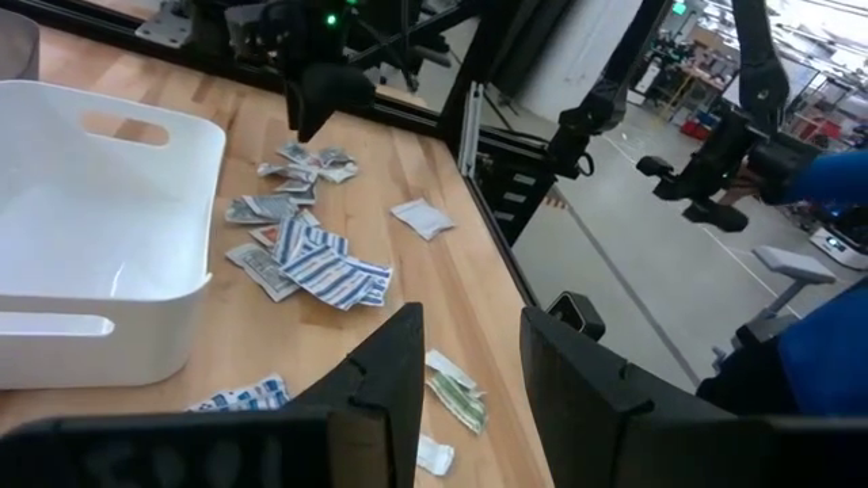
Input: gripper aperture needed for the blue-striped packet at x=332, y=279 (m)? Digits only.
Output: 0.062
